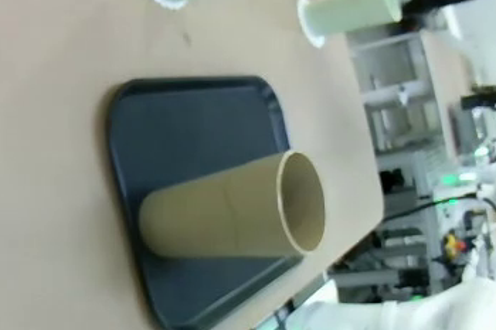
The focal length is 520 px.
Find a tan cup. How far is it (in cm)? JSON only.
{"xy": [234, 208], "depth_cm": 40.3}
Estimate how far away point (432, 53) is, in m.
1.930
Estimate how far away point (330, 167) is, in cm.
84.6
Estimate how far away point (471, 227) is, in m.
2.416
